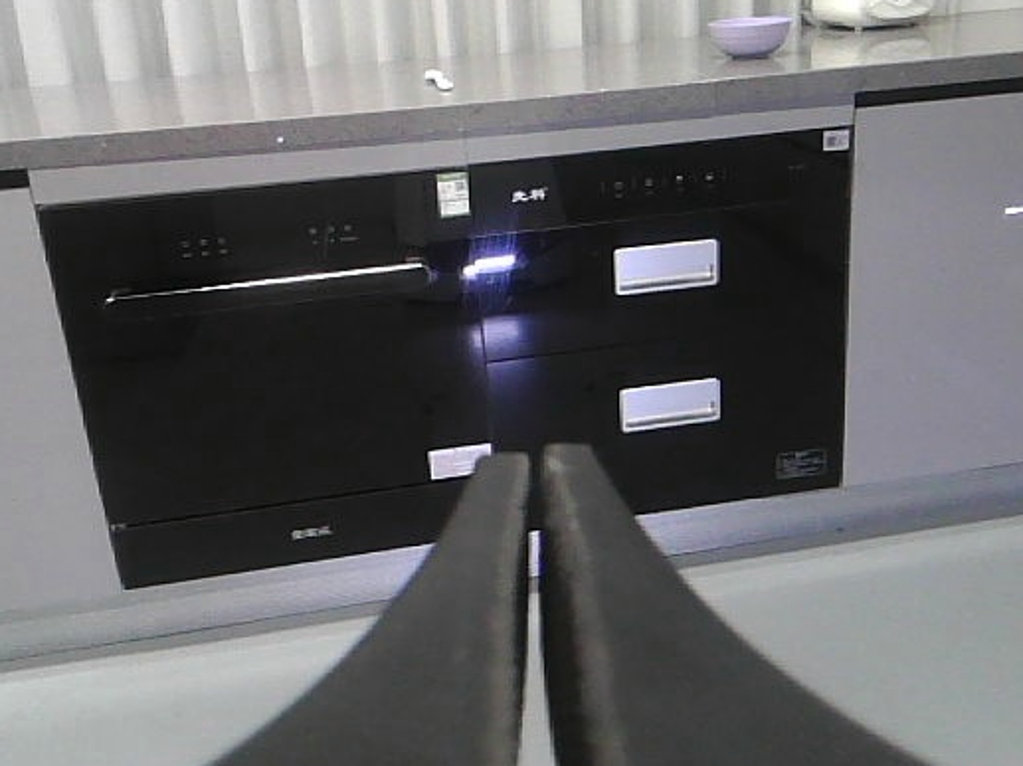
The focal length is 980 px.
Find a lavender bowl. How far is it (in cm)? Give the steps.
Position in the image: (750, 36)
Opposite edges: (709, 36), (786, 36)
Size in the image = 786 − 709 = 77 px
Physical size ≈ 12.0 cm
Distance from the camera = focal length × physical size ÷ size in the image = 980 × 12.0 ÷ 77 = 152.7 cm
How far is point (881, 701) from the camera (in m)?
1.33
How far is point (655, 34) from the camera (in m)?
2.02
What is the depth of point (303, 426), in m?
1.47
